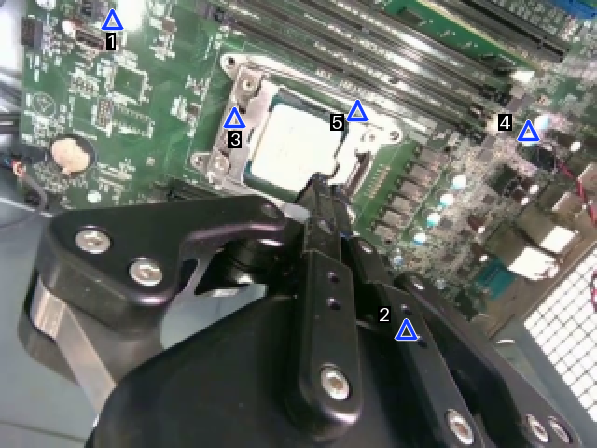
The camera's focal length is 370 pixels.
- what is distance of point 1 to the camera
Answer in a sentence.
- Its depth is about 6.9 inches.
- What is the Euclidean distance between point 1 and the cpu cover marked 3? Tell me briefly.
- Approximately 2.8 inches.
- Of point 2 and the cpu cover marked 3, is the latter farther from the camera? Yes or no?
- Yes.
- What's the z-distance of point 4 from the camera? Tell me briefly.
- About 7.6 inches from the camera.
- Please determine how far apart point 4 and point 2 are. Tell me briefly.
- About 6.4 inches apart.
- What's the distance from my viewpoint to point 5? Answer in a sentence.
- Its depth is about 7.6 inches.
